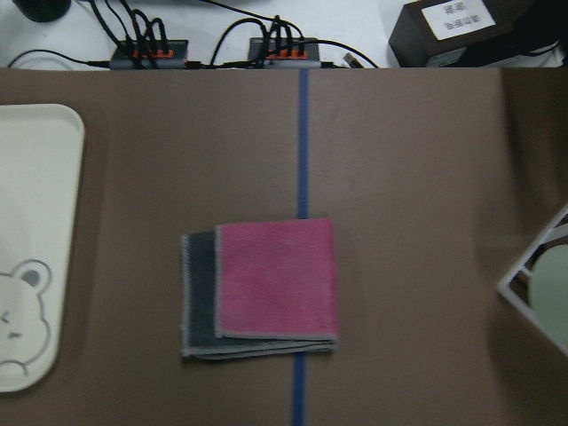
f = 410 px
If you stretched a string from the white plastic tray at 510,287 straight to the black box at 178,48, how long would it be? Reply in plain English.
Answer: Roughly 46.7 centimeters in a straight line.
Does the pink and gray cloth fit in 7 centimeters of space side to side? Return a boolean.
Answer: false
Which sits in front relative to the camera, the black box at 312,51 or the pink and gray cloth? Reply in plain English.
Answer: The pink and gray cloth is the nearer one.
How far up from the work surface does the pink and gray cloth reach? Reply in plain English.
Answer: It stands 1.9 centimeters high.
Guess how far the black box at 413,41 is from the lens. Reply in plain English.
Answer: The depth is 52.7 centimeters.
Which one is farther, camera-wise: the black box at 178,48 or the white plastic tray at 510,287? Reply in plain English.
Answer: Probably the black box.
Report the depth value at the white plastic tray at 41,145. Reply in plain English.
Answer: Close to 40.2 centimeters.
